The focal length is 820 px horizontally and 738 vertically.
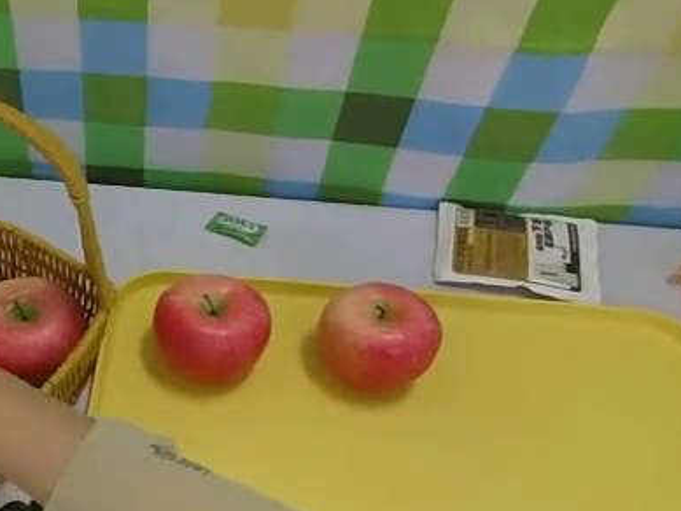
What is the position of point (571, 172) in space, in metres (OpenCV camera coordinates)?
(0.177, -0.072, 0.737)

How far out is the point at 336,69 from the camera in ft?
2.125

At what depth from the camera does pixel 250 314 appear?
54.5 cm

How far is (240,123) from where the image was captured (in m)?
0.700

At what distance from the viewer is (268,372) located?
0.592 metres

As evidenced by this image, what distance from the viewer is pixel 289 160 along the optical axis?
28.43 inches

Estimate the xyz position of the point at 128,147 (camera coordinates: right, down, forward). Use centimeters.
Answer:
(-18.2, -10.6, 70.7)

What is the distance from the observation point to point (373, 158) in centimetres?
73.4

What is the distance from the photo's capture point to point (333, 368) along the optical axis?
564mm

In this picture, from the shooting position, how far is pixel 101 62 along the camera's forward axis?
2.065ft

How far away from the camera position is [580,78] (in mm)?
667

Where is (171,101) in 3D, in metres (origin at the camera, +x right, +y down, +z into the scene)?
(-0.136, -0.140, 0.669)

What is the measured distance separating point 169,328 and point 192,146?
0.236 metres
